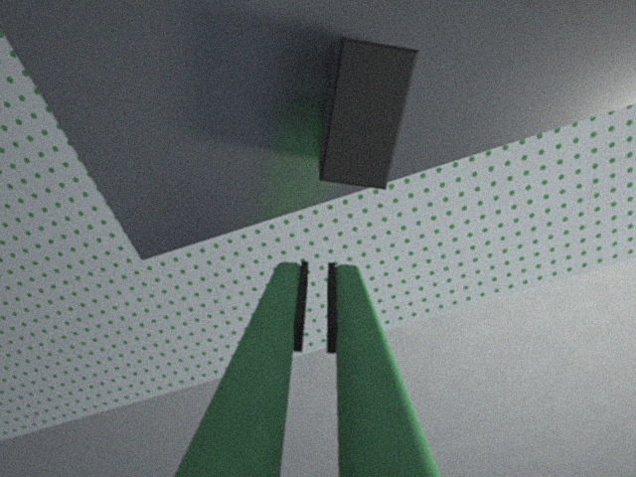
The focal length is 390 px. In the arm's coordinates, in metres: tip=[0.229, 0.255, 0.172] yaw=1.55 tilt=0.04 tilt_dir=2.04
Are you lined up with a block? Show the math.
Block: pixel (365, 111)
Where the gripper would land: (315, 153)
Offset right in the picture ≈ 0.021 m
Offset up in the picture ≈ 0.030 m
Picture right, in the arm's axes = (cos(yaw), sin(yaw)) = (cos(1.55), sin(1.55)) = (0.021, 1.000)
Picture up, in the arm's axes = (-sin(yaw), cos(yaw)) = (-1.000, 0.021)
Move = offset right · picture right + offset up · picture up = 0.021 · (0.021, 1.000) + 0.030 · (-1.000, 0.021) = (-0.030, 0.022) m
Goal = tip + move = (0.229, 0.255) + (-0.030, 0.022) = (0.199, 0.277) m
Distance to move = √((-0.030)² + 0.022²) = 0.037 m
Lined up (within 0.02 m)? 0.037 ≥ 0.02, so no
